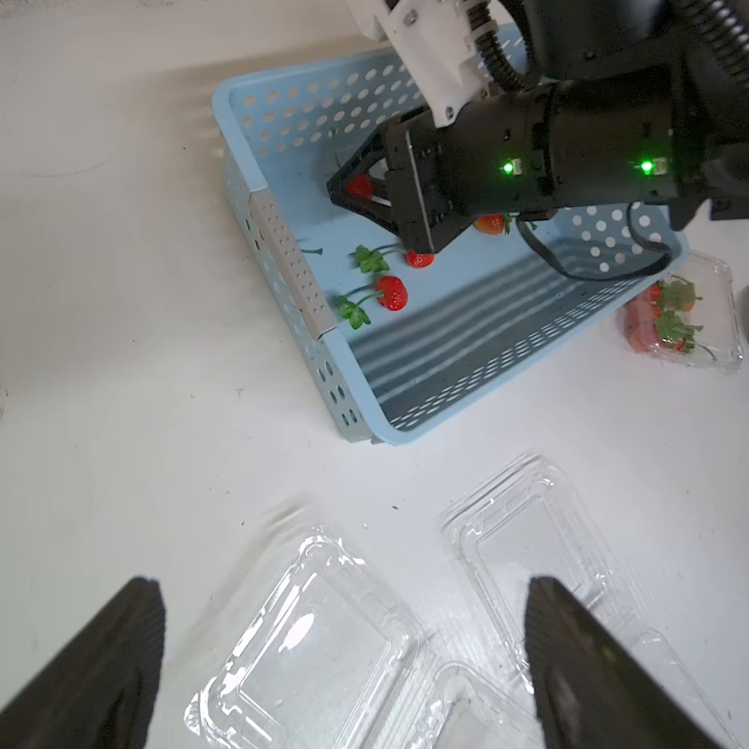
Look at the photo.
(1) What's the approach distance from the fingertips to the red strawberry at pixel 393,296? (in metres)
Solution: about 0.255 metres
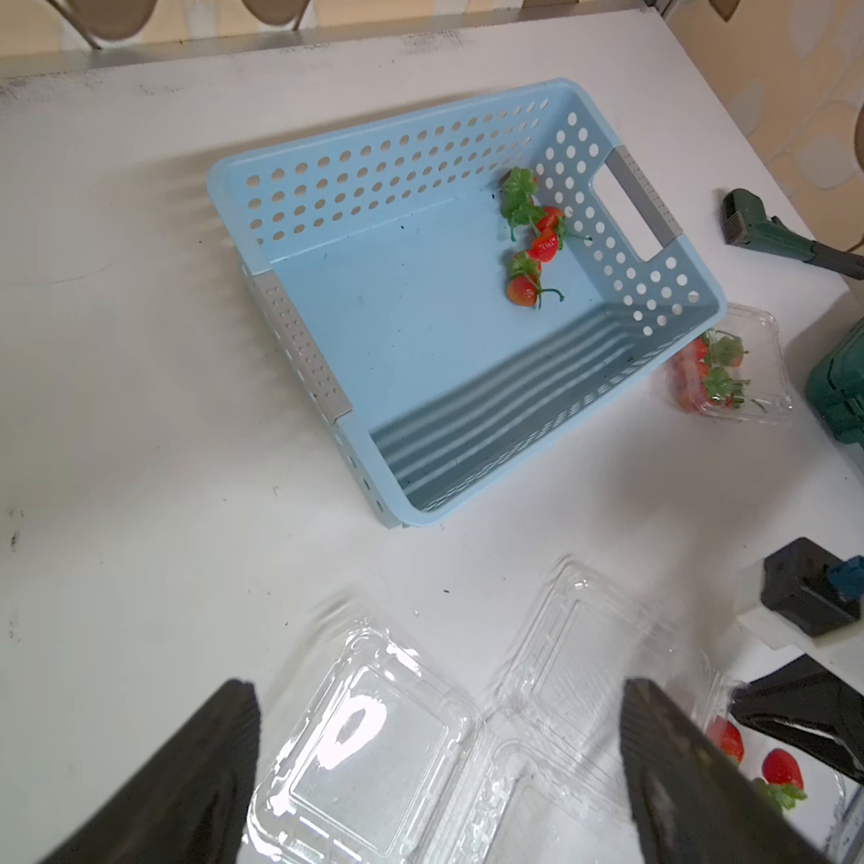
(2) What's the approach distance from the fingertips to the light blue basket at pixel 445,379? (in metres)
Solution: about 0.266 metres
